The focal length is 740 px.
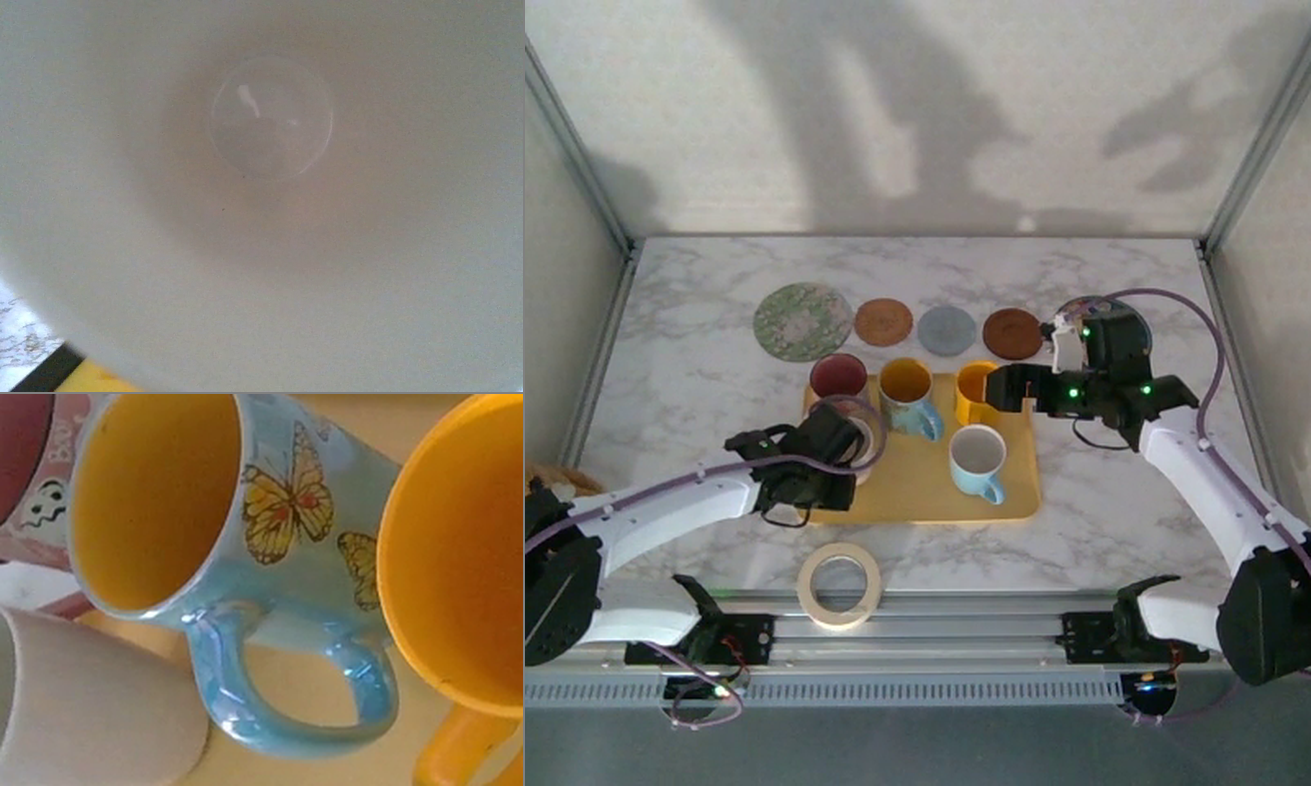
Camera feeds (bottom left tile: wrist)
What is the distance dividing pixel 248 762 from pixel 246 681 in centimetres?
13.3

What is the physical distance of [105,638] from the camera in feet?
1.075

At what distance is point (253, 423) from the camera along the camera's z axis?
0.210m

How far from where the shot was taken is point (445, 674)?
0.175 meters

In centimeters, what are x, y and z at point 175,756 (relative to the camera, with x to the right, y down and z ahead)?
(-3.8, 7.5, 33.8)

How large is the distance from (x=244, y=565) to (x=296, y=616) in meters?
0.037

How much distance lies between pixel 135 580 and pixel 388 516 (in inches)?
4.06

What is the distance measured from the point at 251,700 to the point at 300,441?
7.7 cm

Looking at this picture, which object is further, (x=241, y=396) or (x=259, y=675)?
(x=259, y=675)

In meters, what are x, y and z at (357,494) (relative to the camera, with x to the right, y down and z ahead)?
(0.031, -0.031, 0.237)

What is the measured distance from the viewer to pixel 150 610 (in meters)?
0.219

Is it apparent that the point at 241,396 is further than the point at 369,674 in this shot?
No

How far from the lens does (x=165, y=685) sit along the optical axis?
1.102 ft

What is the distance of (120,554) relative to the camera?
0.262 meters

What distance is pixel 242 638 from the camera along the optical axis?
8.60 inches

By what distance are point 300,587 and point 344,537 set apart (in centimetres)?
2.1

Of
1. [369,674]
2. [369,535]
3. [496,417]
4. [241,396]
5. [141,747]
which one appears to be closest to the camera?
[496,417]

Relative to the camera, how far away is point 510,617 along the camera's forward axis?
233mm

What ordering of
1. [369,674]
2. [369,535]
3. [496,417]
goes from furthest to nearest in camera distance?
[369,674], [369,535], [496,417]

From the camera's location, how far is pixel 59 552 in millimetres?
299

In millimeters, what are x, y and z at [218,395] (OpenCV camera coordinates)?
(-14, -64, 250)

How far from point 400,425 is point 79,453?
0.132 m
